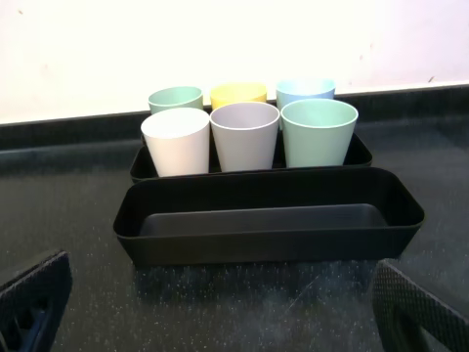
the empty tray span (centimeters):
26.2
